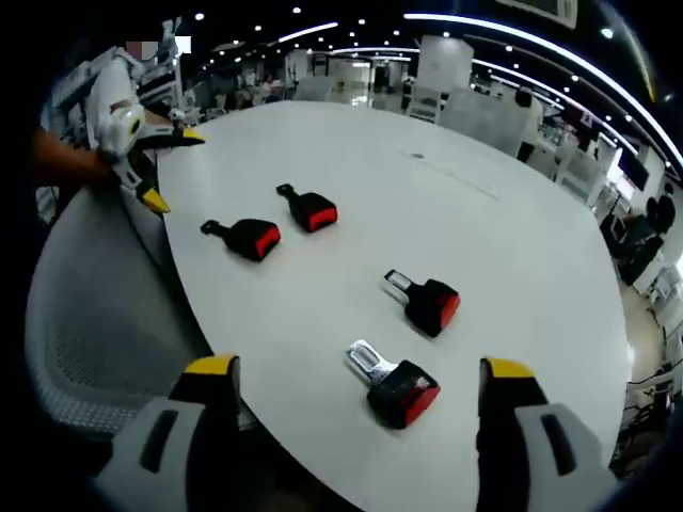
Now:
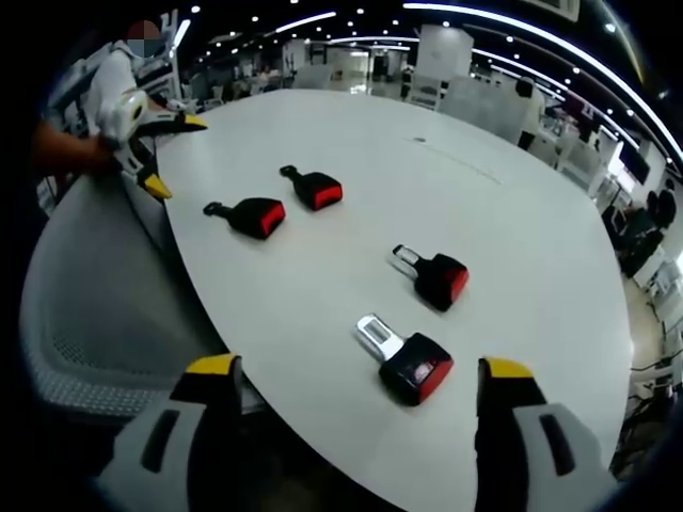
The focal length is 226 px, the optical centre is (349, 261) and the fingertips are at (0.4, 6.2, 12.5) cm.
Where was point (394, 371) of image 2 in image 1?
[382, 396]
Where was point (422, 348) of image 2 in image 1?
[409, 374]
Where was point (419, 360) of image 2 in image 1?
[407, 385]
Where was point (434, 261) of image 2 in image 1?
[426, 287]
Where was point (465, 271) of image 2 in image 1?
[457, 296]
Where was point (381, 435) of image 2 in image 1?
[368, 457]
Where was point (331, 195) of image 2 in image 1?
[325, 218]
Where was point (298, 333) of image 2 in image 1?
[290, 356]
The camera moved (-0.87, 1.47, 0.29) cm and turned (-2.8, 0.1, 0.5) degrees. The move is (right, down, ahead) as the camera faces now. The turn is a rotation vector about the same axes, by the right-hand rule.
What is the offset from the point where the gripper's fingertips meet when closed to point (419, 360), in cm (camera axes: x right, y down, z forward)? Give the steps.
Same point in image 1: (407, 385)
Lens distortion: noticeable, but triangulation still works here
With the camera's turn undone = (407, 385) rotated by (2.8, -0.1, -0.5) degrees = (406, 370)
Shift in x = 406 - 419 = -13 px
Pixels from centre = 406 - 349 = 57 px
Depth = (focal length * move right - pixels from centre * move ahead) / shift = (226 * (-0.87) - 57 * 0.29) / (-13) = (-196.62 - 16.53) / (-13) = -213.15 / (-13) = 16.4 cm
Right of the camera ≈ 5.7 cm
Down from the camera ≈ 8.0 cm
From the fingertips = (right, down, depth) - fingertips = (5.7, 8.0, 16.4) - (0.4, 6.2, 12.5) = (5.3, 1.8, 3.9) cm
If I closed now, would that point be between the fingertips? no
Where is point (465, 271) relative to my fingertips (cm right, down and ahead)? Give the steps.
Same point in image 1: (457, 296)
Lens distortion: too large to triangulate
Depth ≈ 21.3 cm
Right of the camera ≈ 12.1 cm
Down from the camera ≈ 1.1 cm
From the fingertips = (right, down, depth) - fingertips = (12.1, 1.1, 21.3) - (0.4, 6.2, 12.5) = (11.7, -5.1, 8.8) cm
If I closed now, would that point be between the fingertips? no
